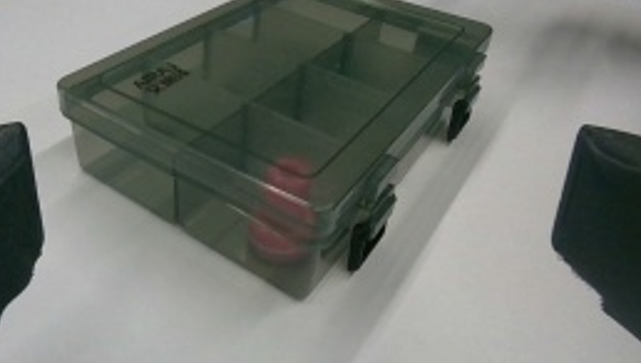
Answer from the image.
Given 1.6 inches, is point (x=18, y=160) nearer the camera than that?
No
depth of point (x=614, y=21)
19.5 inches
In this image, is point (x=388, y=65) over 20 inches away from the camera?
No
